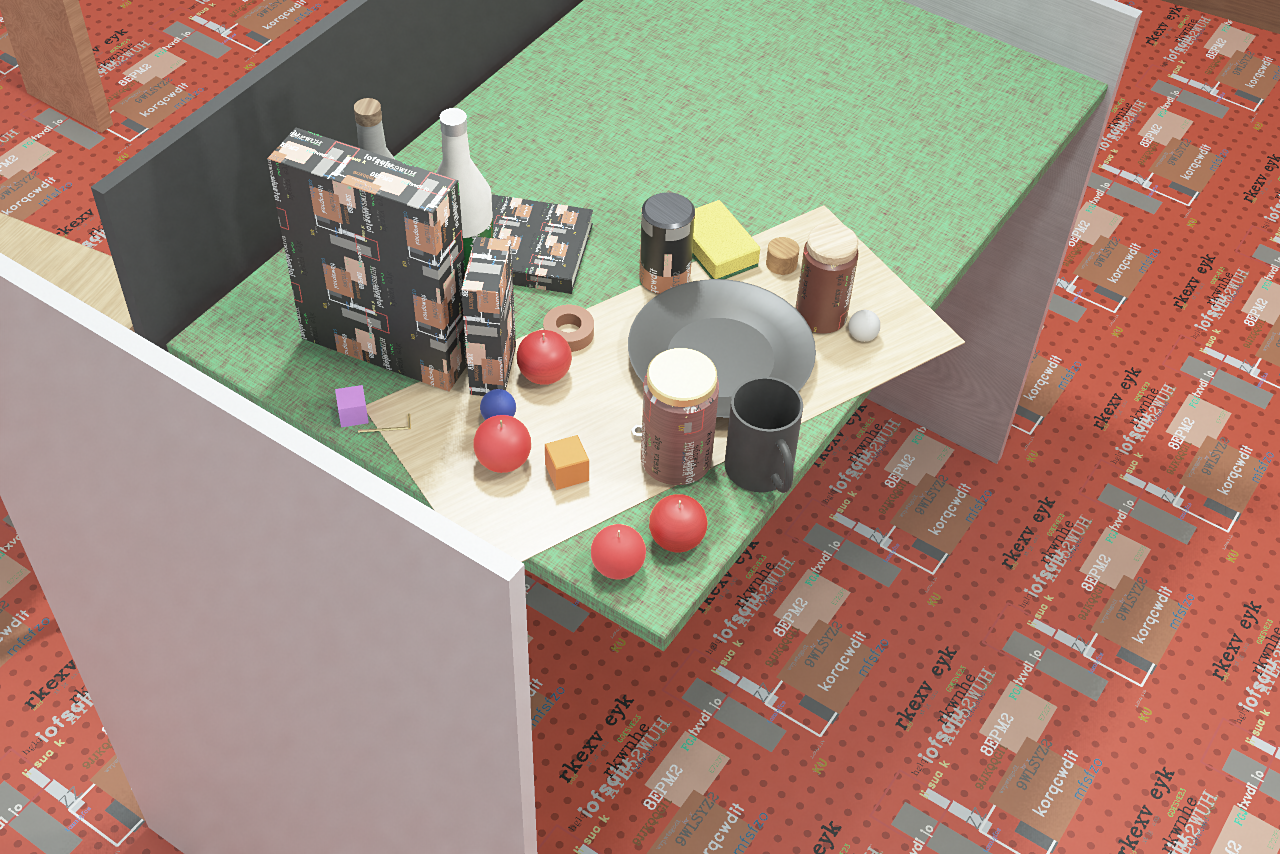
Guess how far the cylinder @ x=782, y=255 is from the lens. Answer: Approximately 7 feet.
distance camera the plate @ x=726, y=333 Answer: Approximately 7 feet.
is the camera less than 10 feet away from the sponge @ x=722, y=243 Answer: Yes.
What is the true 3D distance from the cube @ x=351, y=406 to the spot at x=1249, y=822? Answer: Approximately 5 feet.
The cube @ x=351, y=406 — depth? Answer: Approximately 6 feet.
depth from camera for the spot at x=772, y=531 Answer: Approximately 10 feet.
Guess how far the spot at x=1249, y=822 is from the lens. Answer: Approximately 9 feet.
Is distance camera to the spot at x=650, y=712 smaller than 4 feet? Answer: No.
